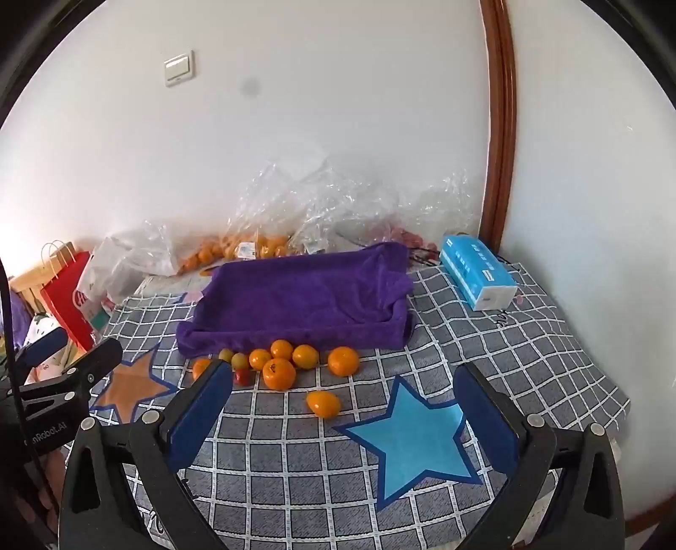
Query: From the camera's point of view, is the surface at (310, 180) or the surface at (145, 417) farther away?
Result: the surface at (310, 180)
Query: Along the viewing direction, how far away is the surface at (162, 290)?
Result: 19.7in
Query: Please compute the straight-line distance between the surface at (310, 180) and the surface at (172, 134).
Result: 15.7in
